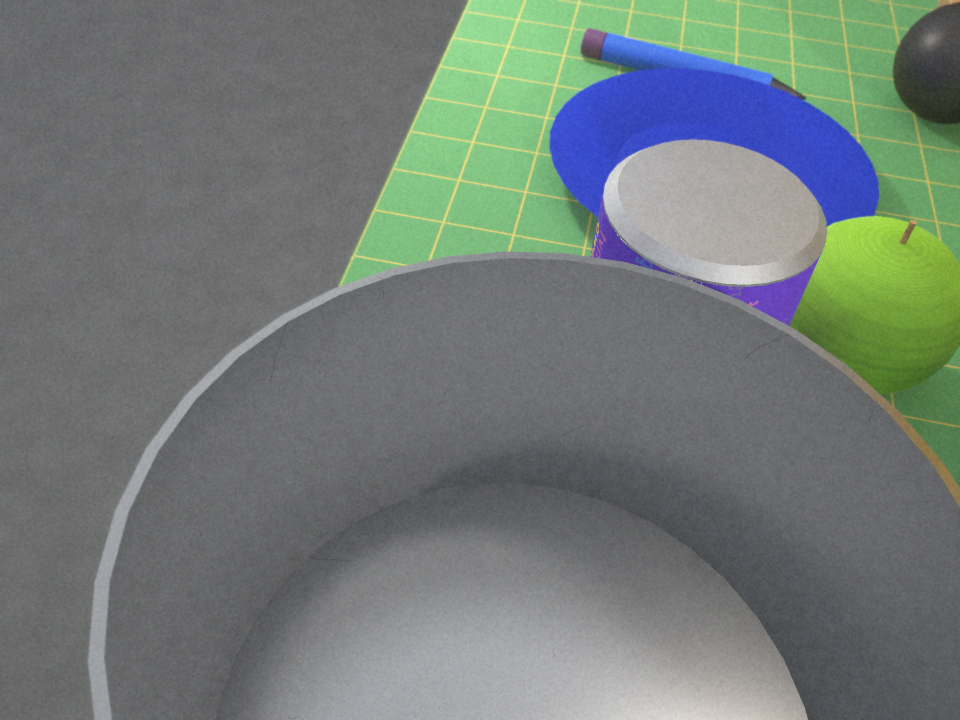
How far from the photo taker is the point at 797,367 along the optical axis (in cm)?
25.7

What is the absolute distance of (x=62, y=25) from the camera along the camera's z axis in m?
2.266

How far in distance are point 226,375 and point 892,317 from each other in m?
0.248

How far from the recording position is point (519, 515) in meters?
0.339

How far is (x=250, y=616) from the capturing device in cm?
30.0

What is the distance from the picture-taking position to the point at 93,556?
1.308m

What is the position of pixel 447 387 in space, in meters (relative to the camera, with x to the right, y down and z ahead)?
(-0.011, 0.009, 0.304)

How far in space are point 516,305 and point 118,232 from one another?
166.5 cm

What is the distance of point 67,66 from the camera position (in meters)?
2.146

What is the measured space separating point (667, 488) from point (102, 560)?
195 mm

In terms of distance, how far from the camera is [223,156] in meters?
1.951

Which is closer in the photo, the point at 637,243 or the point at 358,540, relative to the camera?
the point at 637,243

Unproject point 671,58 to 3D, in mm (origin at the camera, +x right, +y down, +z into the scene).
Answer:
(114, -180, 547)

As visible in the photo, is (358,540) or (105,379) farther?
(105,379)

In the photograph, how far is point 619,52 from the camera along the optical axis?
21.85 inches

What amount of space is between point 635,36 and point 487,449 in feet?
1.205

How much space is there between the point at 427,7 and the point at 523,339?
2346 millimetres

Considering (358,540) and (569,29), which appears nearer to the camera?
(358,540)

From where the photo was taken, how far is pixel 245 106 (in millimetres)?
2081

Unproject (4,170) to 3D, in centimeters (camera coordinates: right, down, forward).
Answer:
(-97.2, -38.7, 187.5)

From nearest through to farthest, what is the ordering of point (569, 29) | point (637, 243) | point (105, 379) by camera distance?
1. point (637, 243)
2. point (569, 29)
3. point (105, 379)

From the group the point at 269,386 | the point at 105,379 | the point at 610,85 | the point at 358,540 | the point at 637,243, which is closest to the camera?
the point at 269,386

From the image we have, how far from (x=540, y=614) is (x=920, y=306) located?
0.184 meters
